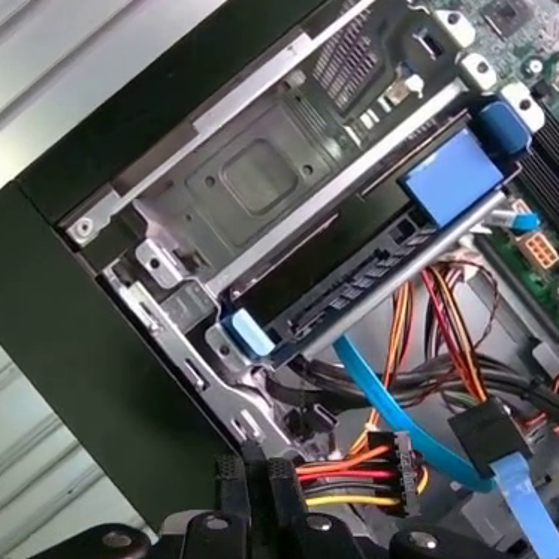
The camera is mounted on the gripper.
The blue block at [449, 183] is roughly 27 mm across.
